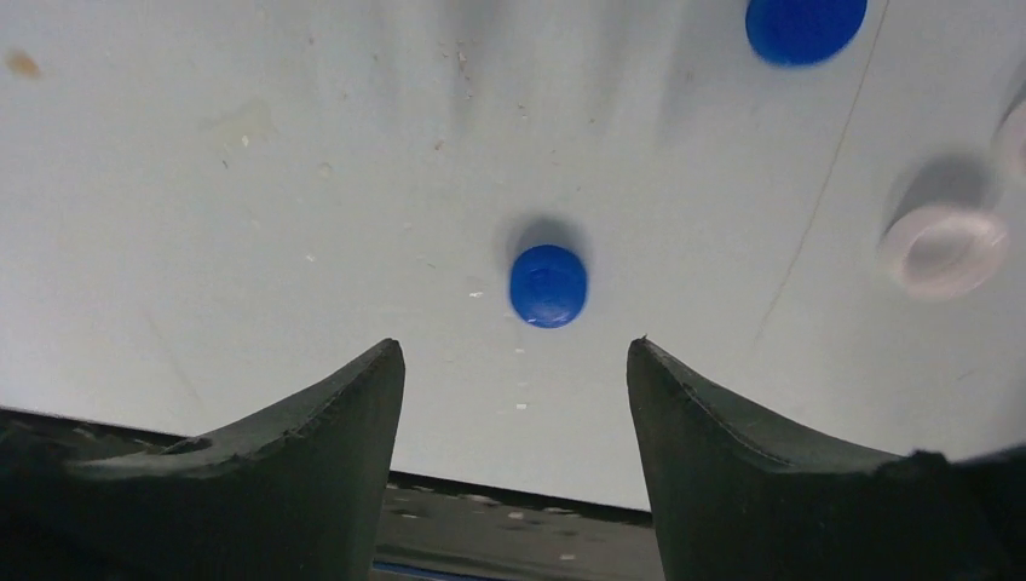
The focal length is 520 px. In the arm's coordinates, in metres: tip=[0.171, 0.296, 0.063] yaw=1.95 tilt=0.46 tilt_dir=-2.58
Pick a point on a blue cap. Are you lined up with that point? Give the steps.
Blue cap: at (546, 275)
Going straight down, the gripper lands at: (527, 290)
Offset right in the picture ≈ 0.008 m
Offset up in the picture ≈ 0.006 m
Picture right, in the arm's axes = (cos(yaw), sin(yaw)) = (cos(1.95), sin(1.95)) = (-0.370, 0.929)
Picture up, in the arm's axes = (-sin(yaw), cos(yaw)) = (-0.929, -0.370)
Move = offset right × picture right + offset up × picture up = 0.008 × (-0.370, 0.929) + 0.006 × (-0.929, -0.370) = (-0.009, 0.005) m
Goal = tip + move = (0.171, 0.296) + (-0.009, 0.005) = (0.162, 0.301) m
Distance to move = √((-0.009)² + 0.005²) = 0.010 m
Lined up (within 0.02 m)? 0.010 < 0.02, so yes
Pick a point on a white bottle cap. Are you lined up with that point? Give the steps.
White bottle cap: at (945, 242)
Going straight down, the gripper lands at: (527, 290)
Offset right in the picture ≈ 0.145 m
Offset up in the picture ≈ 0.016 m
Picture right, in the arm's axes = (cos(yaw), sin(yaw)) = (cos(1.95), sin(1.95)) = (-0.370, 0.929)
Picture up, in the arm's axes = (-sin(yaw), cos(yaw)) = (-0.929, -0.370)
Move = offset right × picture right + offset up × picture up = 0.145 × (-0.370, 0.929) + 0.016 × (-0.929, -0.370) = (-0.069, 0.129) m
Goal = tip + move = (0.171, 0.296) + (-0.069, 0.129) = (0.102, 0.425) m
Distance to move = √((-0.069)² + 0.129²) = 0.146 m
Lined up (within 0.02 m)? 0.146 ≥ 0.02, so no
